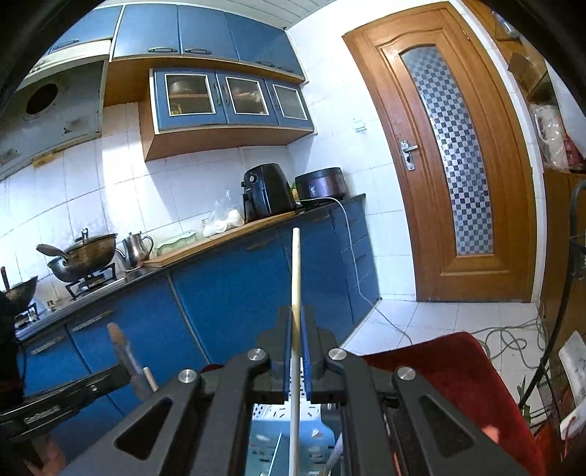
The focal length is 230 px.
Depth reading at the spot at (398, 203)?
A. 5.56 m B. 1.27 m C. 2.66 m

B

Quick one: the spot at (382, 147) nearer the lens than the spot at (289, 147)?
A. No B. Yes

B

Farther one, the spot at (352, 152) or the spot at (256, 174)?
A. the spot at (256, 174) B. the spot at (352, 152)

B

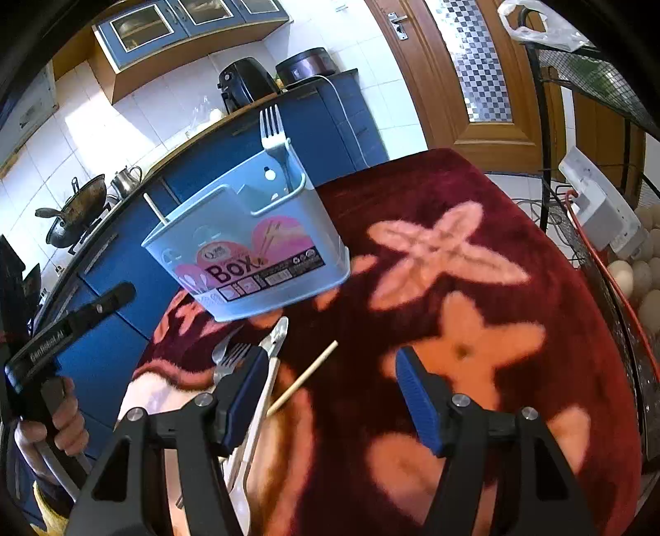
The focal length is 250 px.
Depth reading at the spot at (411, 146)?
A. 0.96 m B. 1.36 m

B

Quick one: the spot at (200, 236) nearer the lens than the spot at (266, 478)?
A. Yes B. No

B

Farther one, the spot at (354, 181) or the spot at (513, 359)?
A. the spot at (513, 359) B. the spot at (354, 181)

B

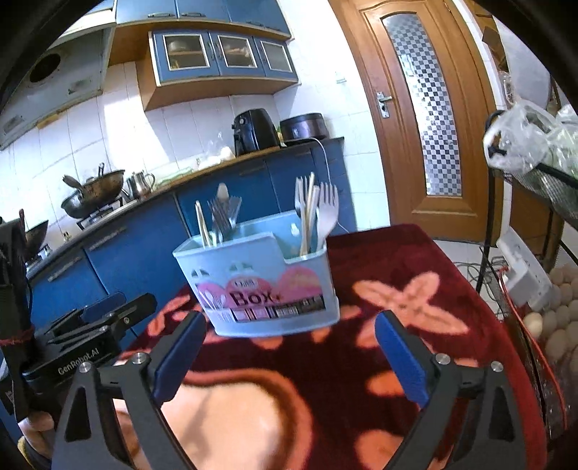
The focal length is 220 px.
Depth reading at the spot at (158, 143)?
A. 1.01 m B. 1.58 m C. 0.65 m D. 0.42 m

A

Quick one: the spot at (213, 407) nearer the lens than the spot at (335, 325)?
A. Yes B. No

A

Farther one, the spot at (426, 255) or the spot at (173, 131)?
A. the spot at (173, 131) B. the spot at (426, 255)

A

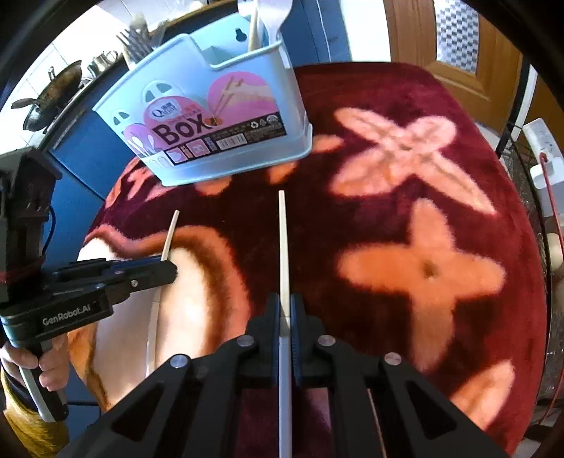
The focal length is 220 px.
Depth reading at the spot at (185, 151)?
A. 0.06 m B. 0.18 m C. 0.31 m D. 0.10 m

B

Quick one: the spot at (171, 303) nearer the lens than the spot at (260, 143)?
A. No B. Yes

B

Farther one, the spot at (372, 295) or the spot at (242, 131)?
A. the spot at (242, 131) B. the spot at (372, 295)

A

